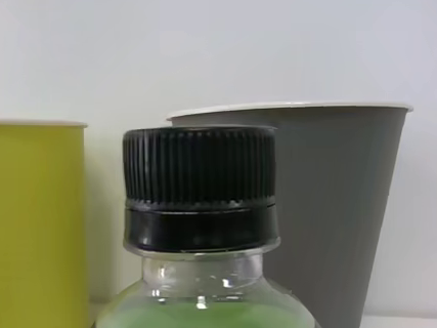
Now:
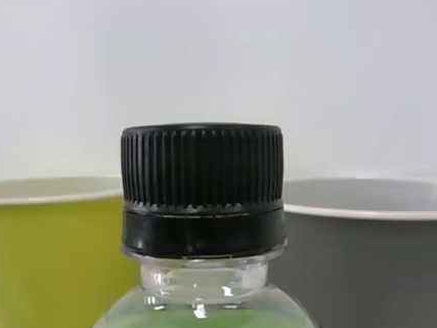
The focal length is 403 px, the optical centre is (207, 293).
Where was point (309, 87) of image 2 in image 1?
[229, 35]
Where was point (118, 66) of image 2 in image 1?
[45, 16]
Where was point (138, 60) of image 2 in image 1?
[66, 11]
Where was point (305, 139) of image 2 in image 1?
[229, 85]
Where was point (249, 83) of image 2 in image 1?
[174, 32]
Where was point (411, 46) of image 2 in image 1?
out of view
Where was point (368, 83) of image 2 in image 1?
[281, 30]
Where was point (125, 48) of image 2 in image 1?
out of view
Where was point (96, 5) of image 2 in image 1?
out of view
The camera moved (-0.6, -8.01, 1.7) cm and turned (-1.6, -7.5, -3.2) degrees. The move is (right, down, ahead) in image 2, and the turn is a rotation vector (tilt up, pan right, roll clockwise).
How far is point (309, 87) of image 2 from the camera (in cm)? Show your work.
In image 1: (229, 35)
Lens distortion: small
With the camera's turn undone = (229, 35) rotated by (1.6, 7.5, 3.2) degrees = (299, 17)
Shift in y = 17 − 87 = -70 px
Pixels from centre = 17 − 293 = -276 px
Depth = (focal length × move down − pixels from centre × move ahead) / shift = (403 × (-8.01) − (-276) × 1.7) / (-70) = (-3228.03 − (-469.2)) / (-70) = -2758.83 / (-70) = 39.4 cm
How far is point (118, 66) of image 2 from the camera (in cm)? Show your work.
In image 1: (45, 16)
Lens distortion: small
With the camera's turn undone = (45, 16) rotated by (1.6, 7.5, 3.2) degrees = (116, 4)
Shift in y = 4 − 66 = -62 px
Pixels from centre = 4 − 293 = -289 px
Depth = (focal length × move down − pixels from centre × move ahead) / shift = (403 × (-8.01) − (-289) × 1.7) / (-62) = (-3228.03 − (-491.3)) / (-62) = -2736.73 / (-62) = 44.1 cm
